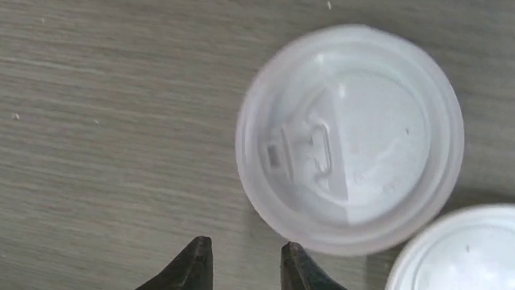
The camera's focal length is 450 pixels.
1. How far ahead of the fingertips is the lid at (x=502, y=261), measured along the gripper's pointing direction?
Estimated 1.3 centimetres.
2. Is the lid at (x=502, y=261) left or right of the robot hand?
The lid at (x=502, y=261)? right.
